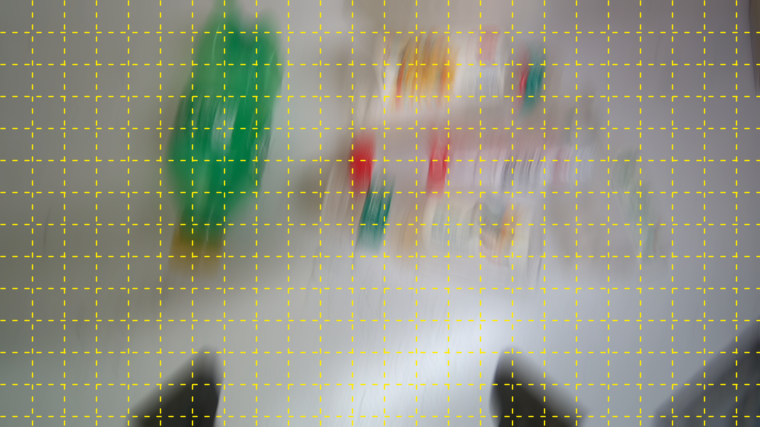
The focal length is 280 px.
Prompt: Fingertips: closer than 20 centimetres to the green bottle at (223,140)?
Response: Yes.

